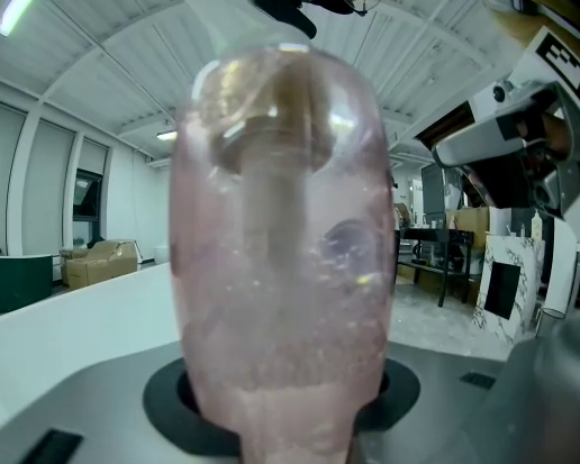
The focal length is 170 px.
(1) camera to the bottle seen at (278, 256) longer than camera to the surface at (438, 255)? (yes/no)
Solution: no
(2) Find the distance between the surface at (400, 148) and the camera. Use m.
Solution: From the lens, the surface at (400, 148) is about 3.317 m away.
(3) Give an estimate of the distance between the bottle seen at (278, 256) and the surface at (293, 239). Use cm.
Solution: A string stretched from the bottle seen at (278, 256) to the surface at (293, 239) would measure 1.2 cm.
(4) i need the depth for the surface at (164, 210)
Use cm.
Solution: Looking through the camera, the surface at (164, 210) is about 375.0 cm away.
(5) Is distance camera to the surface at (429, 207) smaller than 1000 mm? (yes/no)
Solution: no
